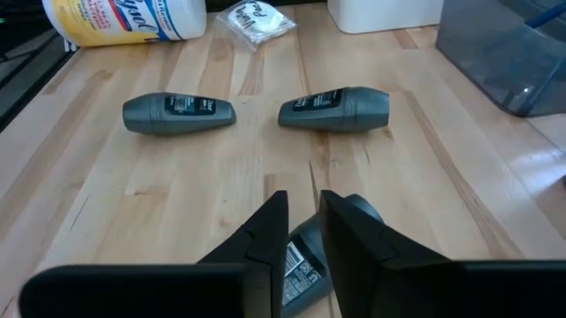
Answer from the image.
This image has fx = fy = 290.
How far are the fingers' ends from the white packet?
Answer: 0.392 m.
Quick one: gripper-relative move to the white bin at column 363, row 16, all three components?
Answer: 0.108 m right / 0.101 m up / 0.369 m forward.
